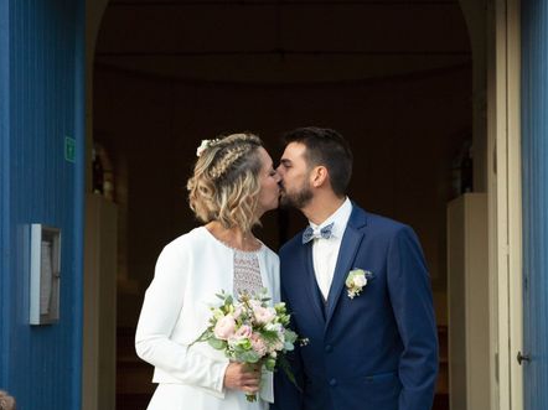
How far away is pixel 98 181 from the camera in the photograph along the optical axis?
58.4 ft

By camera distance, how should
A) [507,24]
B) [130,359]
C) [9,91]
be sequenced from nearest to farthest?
1. [9,91]
2. [507,24]
3. [130,359]

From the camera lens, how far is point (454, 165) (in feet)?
59.5

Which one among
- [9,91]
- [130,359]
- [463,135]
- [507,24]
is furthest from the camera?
[463,135]

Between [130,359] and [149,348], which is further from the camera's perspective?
[130,359]

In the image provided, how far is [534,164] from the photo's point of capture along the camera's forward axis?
18.6 feet

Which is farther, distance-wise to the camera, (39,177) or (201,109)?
(201,109)

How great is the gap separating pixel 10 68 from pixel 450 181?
13.7m

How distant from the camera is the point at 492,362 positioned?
22.4 feet

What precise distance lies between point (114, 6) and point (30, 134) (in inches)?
455

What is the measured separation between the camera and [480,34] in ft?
28.9

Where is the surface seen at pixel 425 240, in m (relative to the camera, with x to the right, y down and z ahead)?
(2.31, 0.55, 18.18)

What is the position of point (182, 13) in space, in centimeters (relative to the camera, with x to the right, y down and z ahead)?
(-130, -274, 1712)

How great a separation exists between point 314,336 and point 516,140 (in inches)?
88.4

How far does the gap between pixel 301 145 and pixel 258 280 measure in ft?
1.84

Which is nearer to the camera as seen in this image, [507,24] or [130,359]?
[507,24]

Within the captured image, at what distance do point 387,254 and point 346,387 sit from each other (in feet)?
1.65

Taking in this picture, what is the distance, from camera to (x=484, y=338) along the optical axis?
329 inches

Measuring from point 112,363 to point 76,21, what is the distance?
132 inches

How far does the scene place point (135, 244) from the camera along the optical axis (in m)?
18.3

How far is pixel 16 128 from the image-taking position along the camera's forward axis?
5.15 metres

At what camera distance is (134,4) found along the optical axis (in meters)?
16.7

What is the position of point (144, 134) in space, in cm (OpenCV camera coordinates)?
(-200, -109, 1848)
